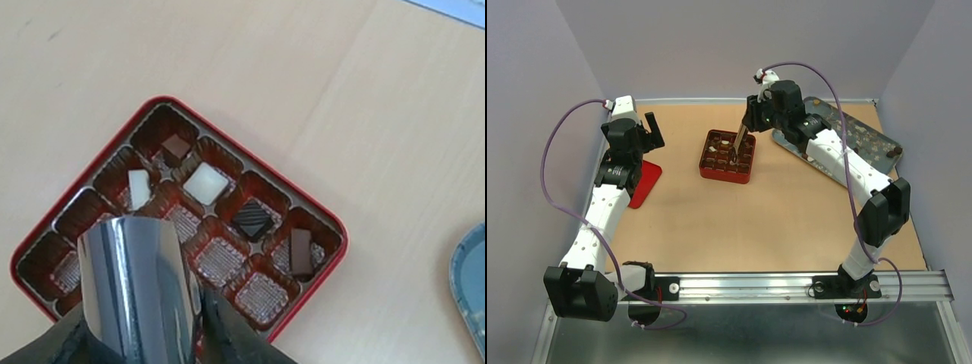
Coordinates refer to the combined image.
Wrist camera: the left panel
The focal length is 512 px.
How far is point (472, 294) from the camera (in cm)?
36.3
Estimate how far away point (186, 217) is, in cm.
40.0
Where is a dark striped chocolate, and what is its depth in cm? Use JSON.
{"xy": [255, 221], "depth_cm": 38.7}
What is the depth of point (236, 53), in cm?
44.3
